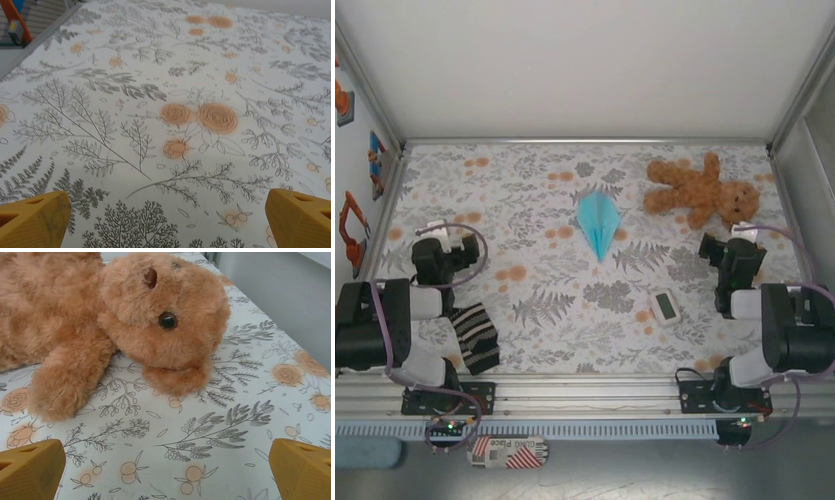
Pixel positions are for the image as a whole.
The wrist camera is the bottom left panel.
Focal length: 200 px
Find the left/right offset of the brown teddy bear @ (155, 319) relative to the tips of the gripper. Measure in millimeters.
8 mm left.
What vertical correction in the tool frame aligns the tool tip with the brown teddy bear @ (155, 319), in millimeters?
41 mm up.
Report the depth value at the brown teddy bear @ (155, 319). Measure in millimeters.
155 mm.
